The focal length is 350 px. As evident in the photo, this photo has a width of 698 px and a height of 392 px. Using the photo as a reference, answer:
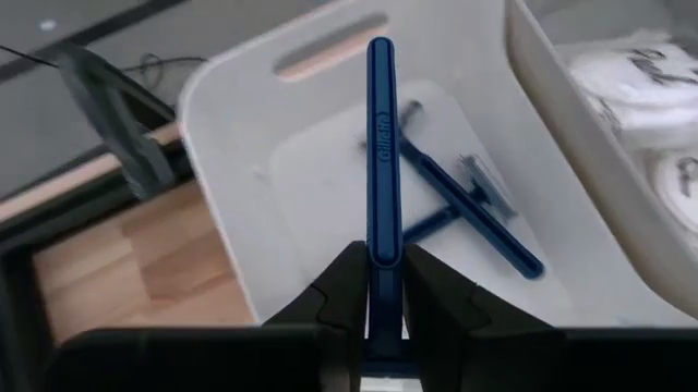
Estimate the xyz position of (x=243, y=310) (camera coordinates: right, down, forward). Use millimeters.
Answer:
(-61, 63, 200)

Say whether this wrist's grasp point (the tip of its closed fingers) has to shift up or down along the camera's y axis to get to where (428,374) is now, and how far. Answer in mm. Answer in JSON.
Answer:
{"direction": "down", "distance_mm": 19}

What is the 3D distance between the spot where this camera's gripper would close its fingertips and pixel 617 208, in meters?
0.098

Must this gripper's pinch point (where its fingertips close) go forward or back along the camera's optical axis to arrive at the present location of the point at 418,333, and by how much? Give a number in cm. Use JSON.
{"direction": "back", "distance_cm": 2.7}

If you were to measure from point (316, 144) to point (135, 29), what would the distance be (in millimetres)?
1324

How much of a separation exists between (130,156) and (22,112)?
1407 mm

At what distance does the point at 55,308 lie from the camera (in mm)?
209

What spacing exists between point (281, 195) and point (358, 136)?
5.6 centimetres

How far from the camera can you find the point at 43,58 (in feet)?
3.905

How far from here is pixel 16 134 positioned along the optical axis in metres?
1.149

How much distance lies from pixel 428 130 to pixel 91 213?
20.3cm

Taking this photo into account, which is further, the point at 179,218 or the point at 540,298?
the point at 179,218

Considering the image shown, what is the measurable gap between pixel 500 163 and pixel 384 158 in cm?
11.9

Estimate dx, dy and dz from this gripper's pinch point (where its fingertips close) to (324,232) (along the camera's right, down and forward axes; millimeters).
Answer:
(-26, -1, 91)

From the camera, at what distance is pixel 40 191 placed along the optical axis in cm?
20.9

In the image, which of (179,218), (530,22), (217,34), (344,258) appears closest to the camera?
(344,258)

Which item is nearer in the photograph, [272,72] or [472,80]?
[272,72]

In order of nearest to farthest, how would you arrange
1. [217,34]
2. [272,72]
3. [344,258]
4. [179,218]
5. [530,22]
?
[344,258]
[530,22]
[272,72]
[179,218]
[217,34]

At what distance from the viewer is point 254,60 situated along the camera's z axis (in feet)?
0.479

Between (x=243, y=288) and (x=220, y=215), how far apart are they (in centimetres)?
2.8

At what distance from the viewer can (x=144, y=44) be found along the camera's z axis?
1170 mm

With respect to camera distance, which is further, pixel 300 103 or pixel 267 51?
pixel 300 103

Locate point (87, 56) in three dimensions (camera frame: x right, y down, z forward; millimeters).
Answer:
(-153, -84, 202)

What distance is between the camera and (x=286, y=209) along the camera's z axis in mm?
204

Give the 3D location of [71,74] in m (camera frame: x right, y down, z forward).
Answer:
(-0.145, -0.065, 0.181)

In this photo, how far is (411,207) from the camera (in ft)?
0.652

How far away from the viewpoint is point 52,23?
3.972ft
